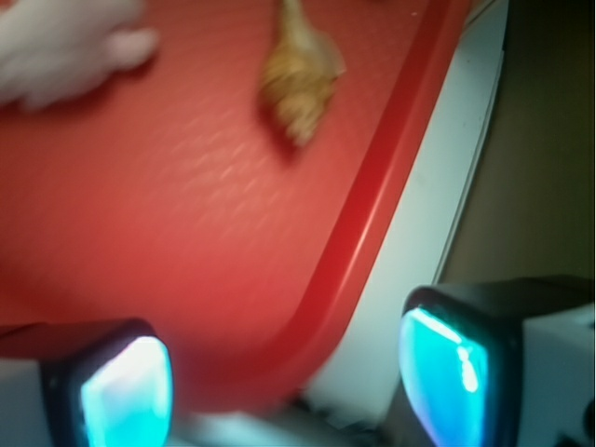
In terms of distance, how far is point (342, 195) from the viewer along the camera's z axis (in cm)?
13.9

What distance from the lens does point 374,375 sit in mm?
137

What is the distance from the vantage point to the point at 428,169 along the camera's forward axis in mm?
150

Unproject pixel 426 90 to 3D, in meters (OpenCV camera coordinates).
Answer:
(0.065, -0.062, 0.135)

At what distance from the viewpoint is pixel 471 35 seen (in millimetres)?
159

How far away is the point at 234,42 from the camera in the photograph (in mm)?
135

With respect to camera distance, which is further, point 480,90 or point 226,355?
point 480,90

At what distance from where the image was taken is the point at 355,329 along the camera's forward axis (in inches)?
5.37

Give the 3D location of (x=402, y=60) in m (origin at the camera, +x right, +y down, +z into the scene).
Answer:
(0.060, -0.084, 0.150)

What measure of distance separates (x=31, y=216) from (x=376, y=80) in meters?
0.16

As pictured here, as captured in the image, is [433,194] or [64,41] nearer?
[64,41]

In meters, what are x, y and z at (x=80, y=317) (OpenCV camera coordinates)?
(-0.079, 0.035, 0.115)

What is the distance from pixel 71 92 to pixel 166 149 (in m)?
0.04

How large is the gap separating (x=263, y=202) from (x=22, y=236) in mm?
96

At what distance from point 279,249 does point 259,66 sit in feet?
0.27

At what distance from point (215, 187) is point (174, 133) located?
0.03 metres

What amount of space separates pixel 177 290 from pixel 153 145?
0.197 ft

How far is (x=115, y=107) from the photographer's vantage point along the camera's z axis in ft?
0.40

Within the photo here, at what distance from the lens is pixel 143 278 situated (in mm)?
121

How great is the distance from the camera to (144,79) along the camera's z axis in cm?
12.6

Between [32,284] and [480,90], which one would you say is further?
[480,90]
